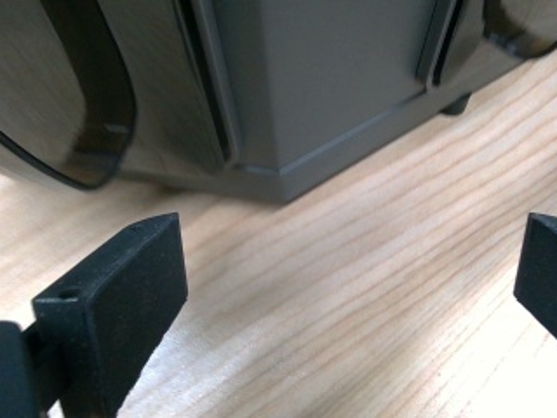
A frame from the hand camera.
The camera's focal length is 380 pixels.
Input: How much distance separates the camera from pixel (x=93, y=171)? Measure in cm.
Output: It's 11 cm away.
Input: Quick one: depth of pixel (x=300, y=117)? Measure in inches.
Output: 4 in.
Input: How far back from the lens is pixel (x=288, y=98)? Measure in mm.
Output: I'd say 99 mm.
